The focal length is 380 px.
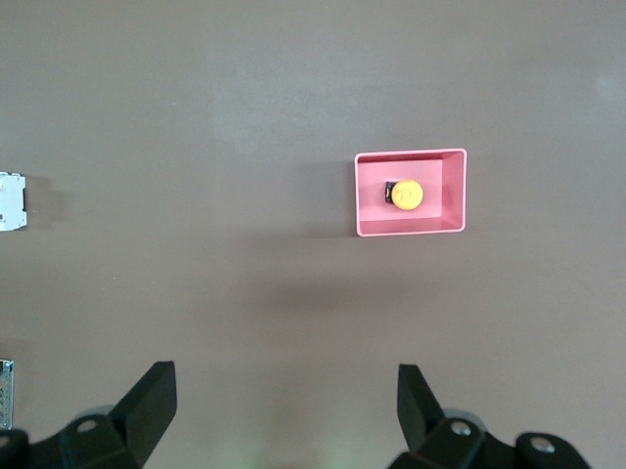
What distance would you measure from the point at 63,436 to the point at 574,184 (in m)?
0.66

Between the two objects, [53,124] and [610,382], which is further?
[610,382]

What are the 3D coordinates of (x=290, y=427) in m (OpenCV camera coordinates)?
(-0.041, 0.322, 0.632)

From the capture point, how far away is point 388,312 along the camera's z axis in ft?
1.96

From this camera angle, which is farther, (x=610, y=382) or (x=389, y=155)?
(x=610, y=382)

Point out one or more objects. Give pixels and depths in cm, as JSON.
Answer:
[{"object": "pink bin", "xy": [457, 195], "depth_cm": 51.0}]

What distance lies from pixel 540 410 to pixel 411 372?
0.65 metres

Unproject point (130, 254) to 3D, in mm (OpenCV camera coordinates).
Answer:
(-282, 28, 575)

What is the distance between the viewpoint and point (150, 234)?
570 mm

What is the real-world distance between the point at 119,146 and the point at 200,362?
1.161ft

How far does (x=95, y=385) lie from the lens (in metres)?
0.62

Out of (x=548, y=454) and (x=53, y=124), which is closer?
(x=548, y=454)

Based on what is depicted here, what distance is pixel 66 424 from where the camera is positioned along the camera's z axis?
0.63m

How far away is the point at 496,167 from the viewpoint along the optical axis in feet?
1.82

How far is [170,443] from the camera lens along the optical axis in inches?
25.05

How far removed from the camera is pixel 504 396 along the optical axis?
625mm

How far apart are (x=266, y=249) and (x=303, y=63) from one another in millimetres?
272

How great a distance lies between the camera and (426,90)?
534 millimetres
